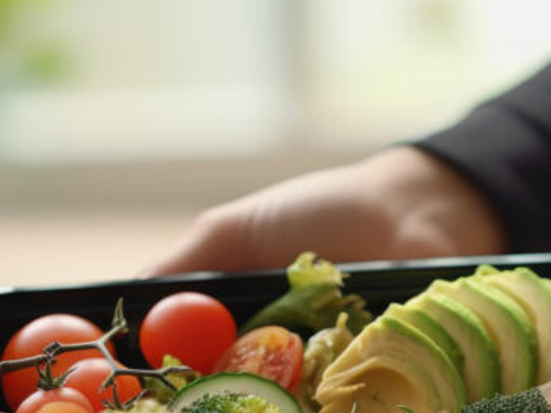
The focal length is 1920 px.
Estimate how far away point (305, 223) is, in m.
0.677
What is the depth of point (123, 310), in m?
0.608
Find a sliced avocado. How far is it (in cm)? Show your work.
Location: (390, 377)
Endpoints: (319, 382), (457, 371)
Size in the image = sqrt((457 - 319)^2 + (382 - 371)^2) = 138 px
Real size: about 4.1 cm
Distance = focal length * real size / size in the image = 1920 * 4.1 / 138 = 57.0 cm
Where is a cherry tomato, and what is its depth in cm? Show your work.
Location: (36, 346)
Endpoints: (2, 387), (85, 319)
Size in the image = sqrt((85 - 2)^2 + (387 - 319)^2) = 107 px
Real size: about 3.2 cm
Distance = focal length * real size / size in the image = 1920 * 3.2 / 107 = 57.4 cm
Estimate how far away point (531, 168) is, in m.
0.730
